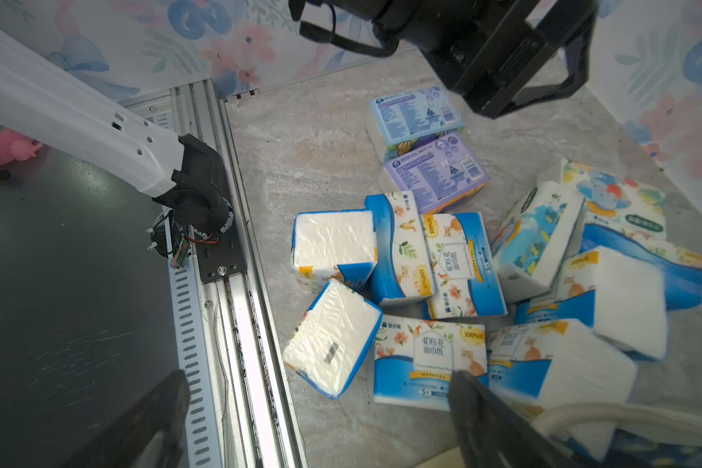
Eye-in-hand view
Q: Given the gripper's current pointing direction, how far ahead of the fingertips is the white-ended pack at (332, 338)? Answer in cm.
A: About 12.5 cm.
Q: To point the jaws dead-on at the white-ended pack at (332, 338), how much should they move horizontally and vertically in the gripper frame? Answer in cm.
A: Right 0.5 cm, then down 11.0 cm.
